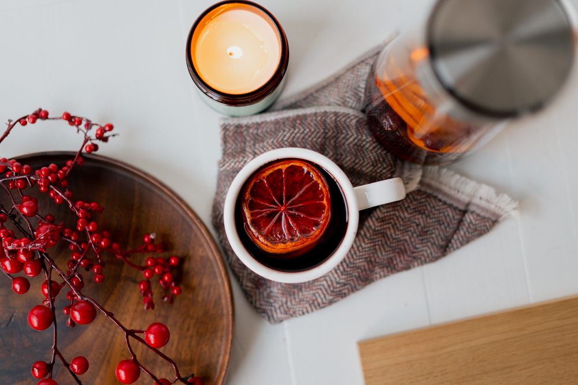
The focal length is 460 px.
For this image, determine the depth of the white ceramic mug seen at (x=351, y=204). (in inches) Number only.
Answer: 11.0
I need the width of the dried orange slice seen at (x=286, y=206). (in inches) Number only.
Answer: 2.5
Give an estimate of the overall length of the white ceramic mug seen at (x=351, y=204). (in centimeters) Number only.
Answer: 11.4
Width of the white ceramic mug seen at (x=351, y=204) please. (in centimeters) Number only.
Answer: 8.1
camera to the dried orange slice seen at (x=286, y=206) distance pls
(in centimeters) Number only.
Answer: 29.4
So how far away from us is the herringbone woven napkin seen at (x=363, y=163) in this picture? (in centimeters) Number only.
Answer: 35.4
